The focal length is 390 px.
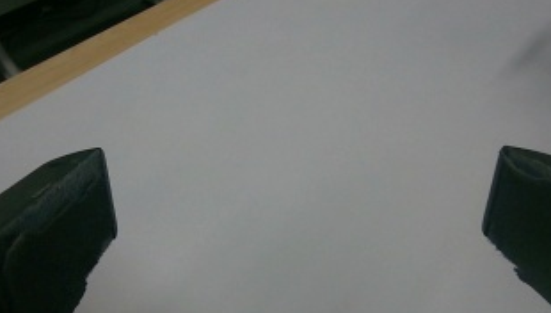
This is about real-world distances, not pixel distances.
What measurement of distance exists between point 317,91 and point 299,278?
0.669 ft

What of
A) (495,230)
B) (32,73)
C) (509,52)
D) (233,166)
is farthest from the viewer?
(32,73)

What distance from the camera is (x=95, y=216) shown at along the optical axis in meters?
0.078

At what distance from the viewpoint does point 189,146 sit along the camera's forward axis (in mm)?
348

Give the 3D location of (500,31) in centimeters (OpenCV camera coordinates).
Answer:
(25.1, -14.0, 43.8)

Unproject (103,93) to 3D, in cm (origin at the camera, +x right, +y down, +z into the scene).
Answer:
(-18.1, -6.7, 40.9)

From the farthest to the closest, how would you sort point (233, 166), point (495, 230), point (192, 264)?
point (233, 166)
point (192, 264)
point (495, 230)

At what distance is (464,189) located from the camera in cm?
29.8

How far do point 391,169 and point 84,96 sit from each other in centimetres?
31.8

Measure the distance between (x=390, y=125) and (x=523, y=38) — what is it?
0.206m

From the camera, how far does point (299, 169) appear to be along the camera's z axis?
1.055 ft

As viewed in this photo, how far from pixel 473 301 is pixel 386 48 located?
0.290m

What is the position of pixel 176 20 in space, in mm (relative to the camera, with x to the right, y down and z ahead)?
(-136, -187, 537)

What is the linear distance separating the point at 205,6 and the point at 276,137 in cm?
30.5

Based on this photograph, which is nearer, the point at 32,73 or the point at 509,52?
the point at 509,52

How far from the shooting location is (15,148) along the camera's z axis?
0.358 metres

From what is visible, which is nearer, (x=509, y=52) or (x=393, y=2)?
(x=509, y=52)

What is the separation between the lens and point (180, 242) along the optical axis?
27.8 cm

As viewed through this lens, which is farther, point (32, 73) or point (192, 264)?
point (32, 73)

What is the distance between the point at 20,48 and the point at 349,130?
197.5 centimetres

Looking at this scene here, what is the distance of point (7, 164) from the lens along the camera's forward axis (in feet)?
1.130

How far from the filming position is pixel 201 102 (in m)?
0.391

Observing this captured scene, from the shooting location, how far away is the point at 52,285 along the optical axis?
6.5 cm
